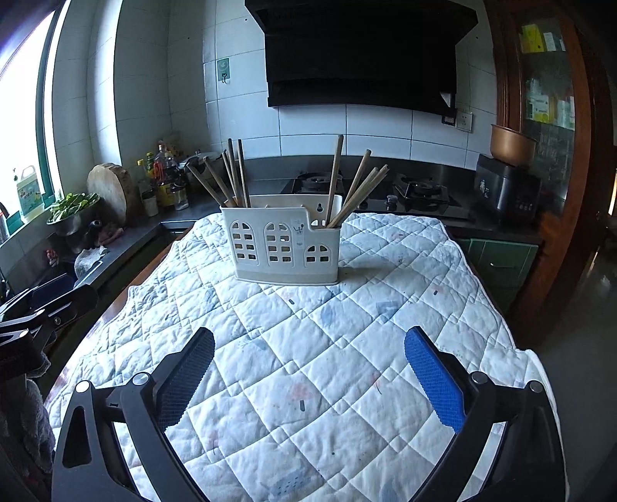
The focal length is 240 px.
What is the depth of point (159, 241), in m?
0.783
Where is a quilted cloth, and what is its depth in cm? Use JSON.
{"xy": [309, 403], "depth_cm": 23.4}
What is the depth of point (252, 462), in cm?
17.2
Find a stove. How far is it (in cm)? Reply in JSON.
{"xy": [403, 194], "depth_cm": 86.0}
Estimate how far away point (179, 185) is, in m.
0.836
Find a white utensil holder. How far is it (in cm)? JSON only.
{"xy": [281, 241], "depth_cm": 37.1}
